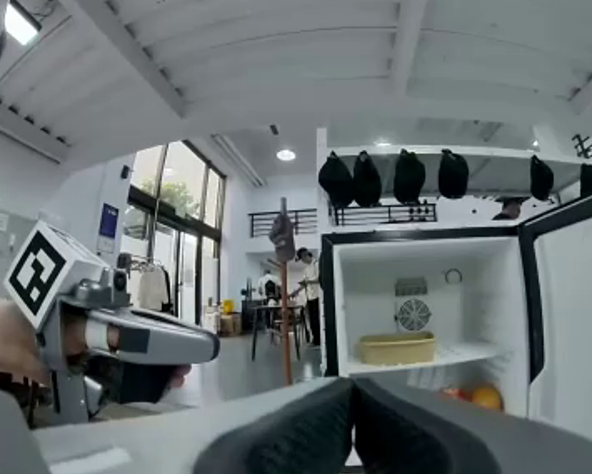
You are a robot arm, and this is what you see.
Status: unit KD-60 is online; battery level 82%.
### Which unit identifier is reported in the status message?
KD-60

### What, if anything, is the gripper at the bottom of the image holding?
Nothing.

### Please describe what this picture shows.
The picture shows an open refrigerator with a yellow container inside, a hand with a device bearing a black-and-white marker on the left, and a bright, high-ceilinged room with people in the background.

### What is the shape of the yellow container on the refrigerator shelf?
The yellow container is roughly rectangular and shallow.

### Quick one: depth of the flat yellow container at pixel 394,349 (cm)?
45cm

### How far is the point at 274,25 from me, looking through this camera (cm)?
156cm

